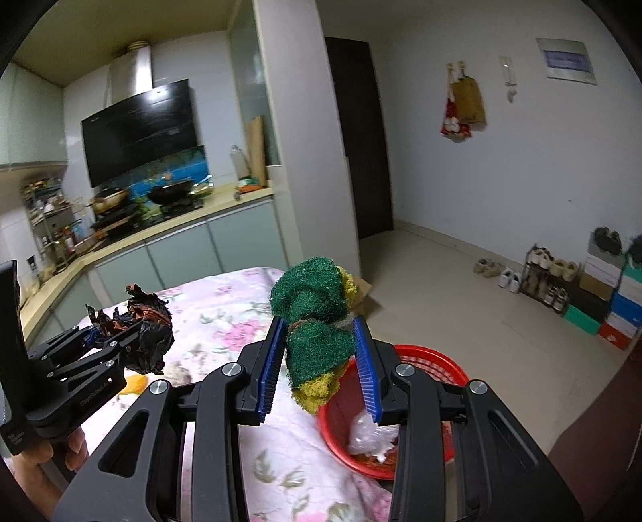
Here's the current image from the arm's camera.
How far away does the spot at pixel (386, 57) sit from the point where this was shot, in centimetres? 164.0
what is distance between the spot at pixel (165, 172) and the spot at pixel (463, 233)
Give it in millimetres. 2379
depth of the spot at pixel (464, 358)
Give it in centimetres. 98.4
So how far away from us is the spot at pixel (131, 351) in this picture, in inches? 5.4
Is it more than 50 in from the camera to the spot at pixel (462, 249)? Yep
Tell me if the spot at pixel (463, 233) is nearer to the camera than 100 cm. Nope
